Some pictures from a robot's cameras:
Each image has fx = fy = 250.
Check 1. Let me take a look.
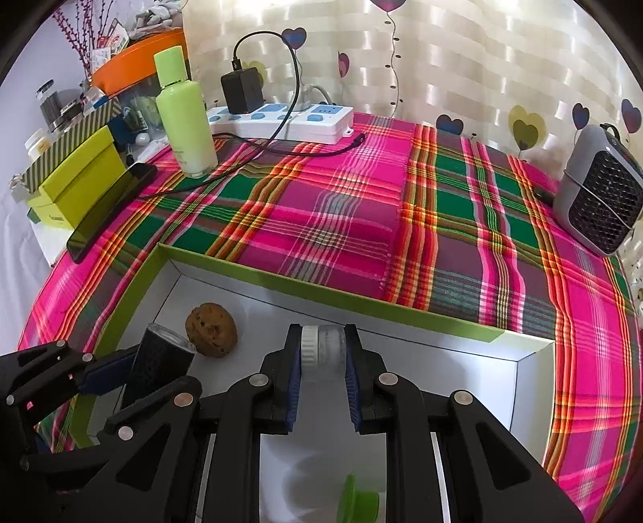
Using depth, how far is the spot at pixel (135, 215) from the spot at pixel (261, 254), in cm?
17.4

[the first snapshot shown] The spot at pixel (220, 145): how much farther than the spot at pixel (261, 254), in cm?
11.2

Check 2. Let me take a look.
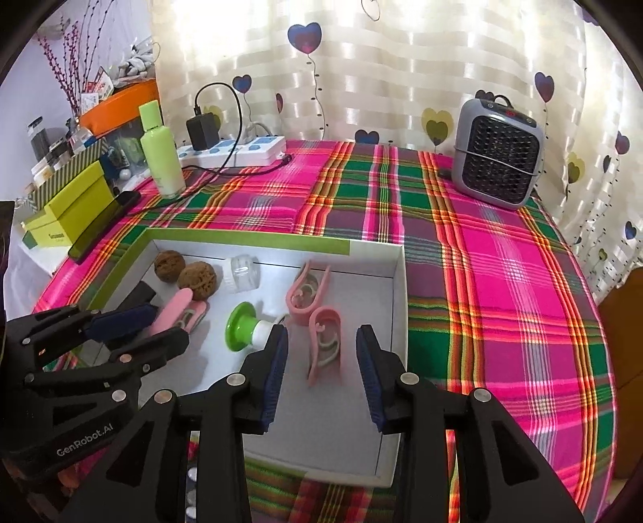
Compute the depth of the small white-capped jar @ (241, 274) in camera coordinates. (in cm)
16.8

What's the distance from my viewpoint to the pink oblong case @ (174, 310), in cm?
14.9

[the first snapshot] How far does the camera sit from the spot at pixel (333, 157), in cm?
23.4

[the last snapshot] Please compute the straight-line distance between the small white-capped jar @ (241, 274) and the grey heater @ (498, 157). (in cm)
30.0

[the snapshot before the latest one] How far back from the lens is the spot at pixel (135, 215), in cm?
21.0

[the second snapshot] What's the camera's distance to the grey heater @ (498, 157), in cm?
21.1

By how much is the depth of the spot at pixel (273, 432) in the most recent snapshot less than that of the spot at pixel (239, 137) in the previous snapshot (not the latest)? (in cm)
16.1

